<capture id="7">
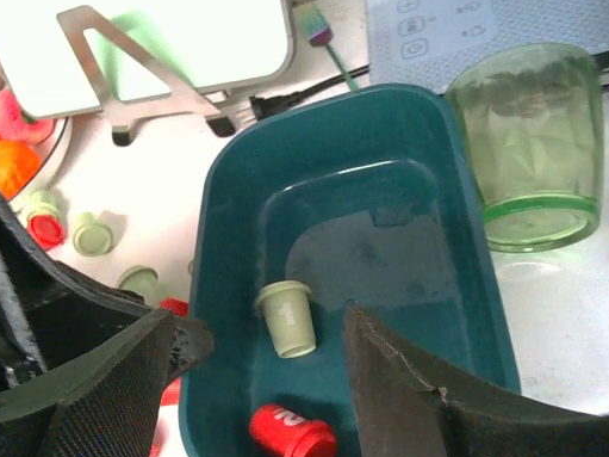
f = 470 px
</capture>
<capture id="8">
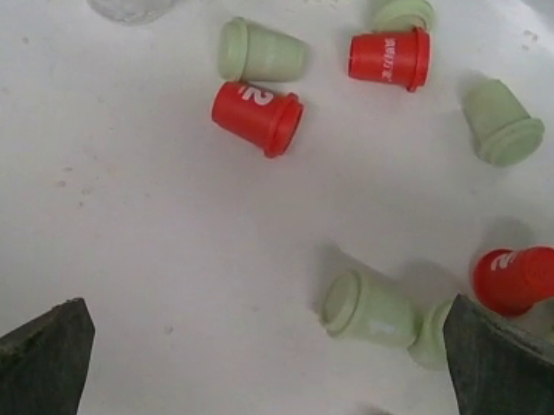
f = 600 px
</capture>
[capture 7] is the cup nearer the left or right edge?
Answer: right
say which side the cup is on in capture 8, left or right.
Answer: right
